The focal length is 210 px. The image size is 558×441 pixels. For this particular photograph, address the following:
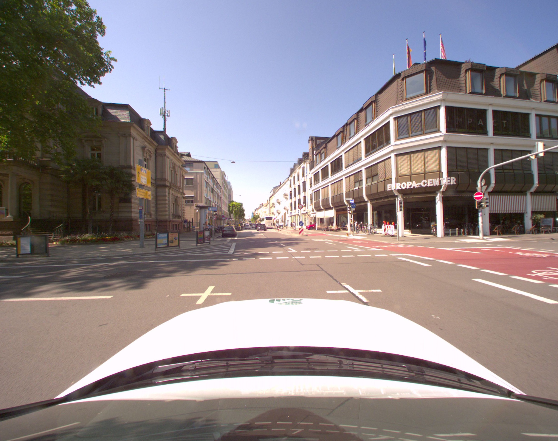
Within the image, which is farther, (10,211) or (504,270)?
(10,211)

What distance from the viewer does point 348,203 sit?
2749cm

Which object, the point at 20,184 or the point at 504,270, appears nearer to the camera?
the point at 504,270

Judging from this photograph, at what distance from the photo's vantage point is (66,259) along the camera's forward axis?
34.2 ft

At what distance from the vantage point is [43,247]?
35.6 ft

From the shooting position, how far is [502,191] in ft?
61.1

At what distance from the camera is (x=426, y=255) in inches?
336

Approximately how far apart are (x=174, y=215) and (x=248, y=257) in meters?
25.4

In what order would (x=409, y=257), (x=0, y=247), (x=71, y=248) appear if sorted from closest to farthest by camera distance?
(x=409, y=257) → (x=71, y=248) → (x=0, y=247)

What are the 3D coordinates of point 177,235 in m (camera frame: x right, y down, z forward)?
(-6.99, 1.08, 13.83)

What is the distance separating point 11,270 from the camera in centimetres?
749

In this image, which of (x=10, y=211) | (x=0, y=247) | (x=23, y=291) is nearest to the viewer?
(x=23, y=291)

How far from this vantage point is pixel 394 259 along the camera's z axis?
7.71m

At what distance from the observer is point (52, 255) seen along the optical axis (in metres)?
11.2

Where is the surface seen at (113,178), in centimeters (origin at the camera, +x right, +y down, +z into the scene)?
(-1641, -392, 2027)

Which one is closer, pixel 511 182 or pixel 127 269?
pixel 127 269

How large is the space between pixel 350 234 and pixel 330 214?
31.7 ft

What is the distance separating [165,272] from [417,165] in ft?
64.6

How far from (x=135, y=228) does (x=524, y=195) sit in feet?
124

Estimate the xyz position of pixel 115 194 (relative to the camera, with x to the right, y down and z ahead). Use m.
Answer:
(-17.25, -2.50, 21.47)

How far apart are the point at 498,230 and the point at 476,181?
28.9ft

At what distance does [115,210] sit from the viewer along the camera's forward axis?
21.5 m

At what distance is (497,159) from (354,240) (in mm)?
14228
